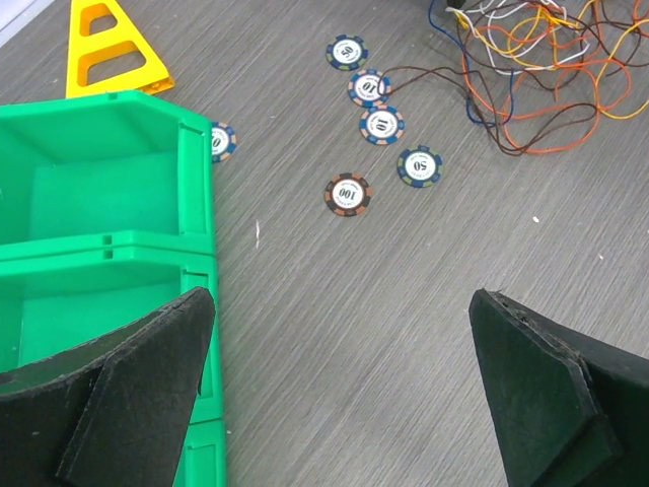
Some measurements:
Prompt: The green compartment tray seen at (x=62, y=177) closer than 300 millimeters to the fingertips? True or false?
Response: False.

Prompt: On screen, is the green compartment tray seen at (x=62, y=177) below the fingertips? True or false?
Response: False.

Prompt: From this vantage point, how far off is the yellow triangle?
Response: 410 millimeters.

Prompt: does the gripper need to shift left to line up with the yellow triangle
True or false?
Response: True.

